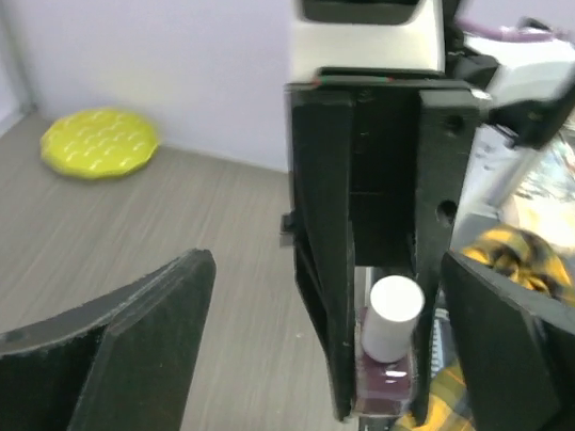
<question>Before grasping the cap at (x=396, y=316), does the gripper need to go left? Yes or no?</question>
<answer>No.</answer>
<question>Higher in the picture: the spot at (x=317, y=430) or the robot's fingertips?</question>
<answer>The robot's fingertips.</answer>
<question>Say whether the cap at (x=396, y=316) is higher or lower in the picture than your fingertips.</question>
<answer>Lower.</answer>
